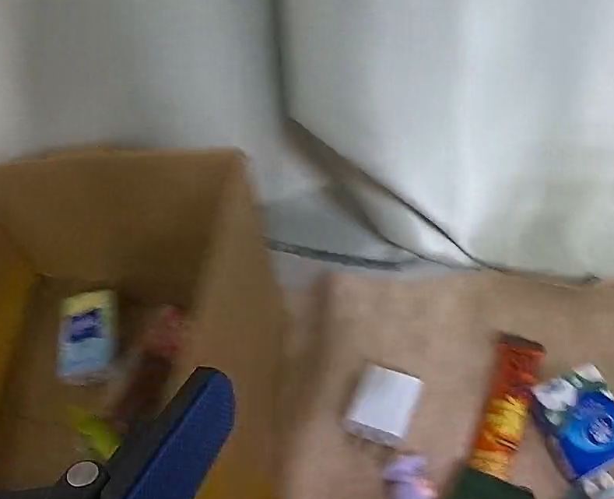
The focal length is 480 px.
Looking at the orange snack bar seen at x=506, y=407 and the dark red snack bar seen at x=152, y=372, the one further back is the dark red snack bar.
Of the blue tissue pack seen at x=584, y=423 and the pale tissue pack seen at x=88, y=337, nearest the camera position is the blue tissue pack.
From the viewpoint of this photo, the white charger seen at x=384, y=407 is 27.1 cm away.
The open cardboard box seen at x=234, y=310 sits 21.4 cm from the camera.
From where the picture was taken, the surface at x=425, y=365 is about 30.9 cm away.
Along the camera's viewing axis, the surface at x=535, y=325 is 31.3 cm out.
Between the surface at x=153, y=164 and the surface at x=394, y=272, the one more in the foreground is the surface at x=153, y=164.
